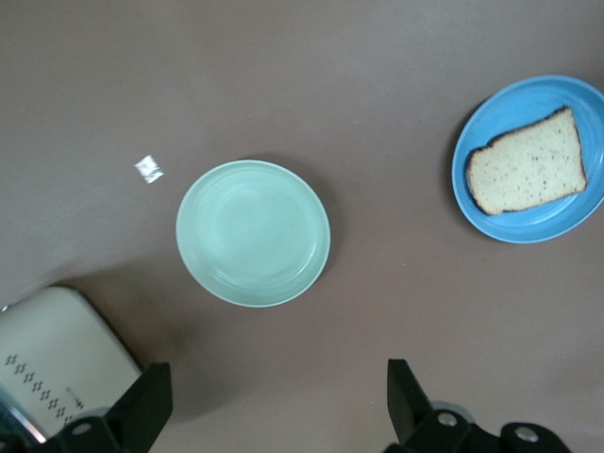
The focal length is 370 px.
How far back from the lens is the mint plate at pixel x=253, y=233?
Answer:
490 millimetres.
How far from the camera would you say the surface at x=573, y=427 is?
Answer:
575 millimetres.
Which is the more faraway one, the surface at x=477, y=432 or the surface at x=192, y=292?
Answer:
The surface at x=192, y=292.
please estimate depth for the surface at x=516, y=317
Answer:
524 millimetres.
Tell me the distance from the viewpoint to the surface at x=322, y=151.
Answer:
465 millimetres.
camera to the surface at x=78, y=420 distance pls
Answer:
107 millimetres.
